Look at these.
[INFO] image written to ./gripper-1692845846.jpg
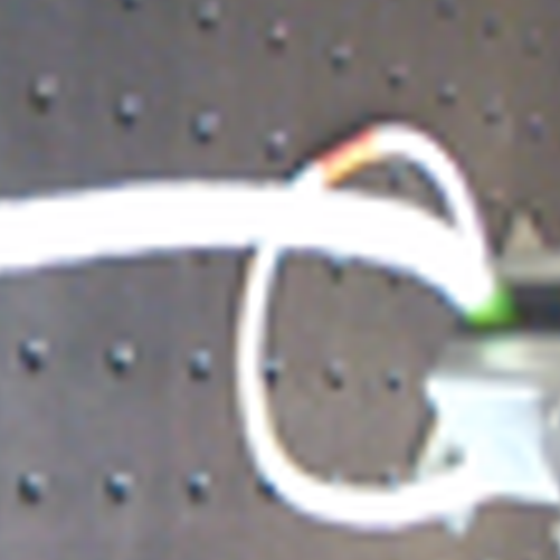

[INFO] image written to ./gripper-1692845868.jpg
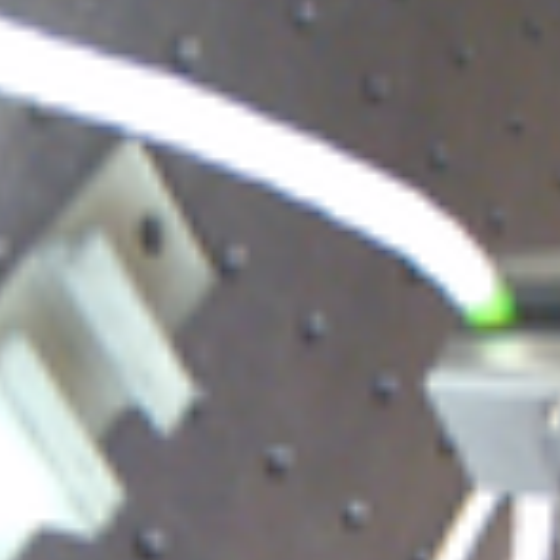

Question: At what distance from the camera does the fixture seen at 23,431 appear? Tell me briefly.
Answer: 0.160 m from the camera.

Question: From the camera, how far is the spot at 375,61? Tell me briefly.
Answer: 0.246 m from the camera.

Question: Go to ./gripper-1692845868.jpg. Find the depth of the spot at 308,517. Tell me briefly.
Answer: The camera is 0.224 m from the spot at 308,517.

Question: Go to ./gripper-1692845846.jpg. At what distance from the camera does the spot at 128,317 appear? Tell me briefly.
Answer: Approximately 0.262 m.

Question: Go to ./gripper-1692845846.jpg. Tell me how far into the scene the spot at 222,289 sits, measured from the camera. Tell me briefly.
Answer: About 0.282 m from the camera.

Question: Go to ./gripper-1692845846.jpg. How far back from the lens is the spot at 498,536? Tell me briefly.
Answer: It's about 0.348 m away.

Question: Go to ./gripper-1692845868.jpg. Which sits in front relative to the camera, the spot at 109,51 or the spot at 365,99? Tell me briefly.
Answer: The spot at 109,51, by the look of it.

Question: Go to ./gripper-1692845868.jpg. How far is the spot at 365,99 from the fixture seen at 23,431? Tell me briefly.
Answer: Straight line: 0.116 m.

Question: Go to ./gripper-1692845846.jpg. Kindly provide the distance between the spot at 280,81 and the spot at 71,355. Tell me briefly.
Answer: Straight line: 0.092 m.

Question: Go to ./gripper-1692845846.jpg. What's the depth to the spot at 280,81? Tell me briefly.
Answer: Approximately 0.299 m.

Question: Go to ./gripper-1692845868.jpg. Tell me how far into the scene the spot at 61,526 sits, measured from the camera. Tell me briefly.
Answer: About 0.173 m from the camera.

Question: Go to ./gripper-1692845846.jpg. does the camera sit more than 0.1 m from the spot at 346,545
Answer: Yep

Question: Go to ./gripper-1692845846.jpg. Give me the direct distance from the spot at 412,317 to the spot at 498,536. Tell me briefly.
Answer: I get 0.071 m.

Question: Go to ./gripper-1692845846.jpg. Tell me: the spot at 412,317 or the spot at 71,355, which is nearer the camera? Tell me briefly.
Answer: Pretty sure it's the spot at 71,355.

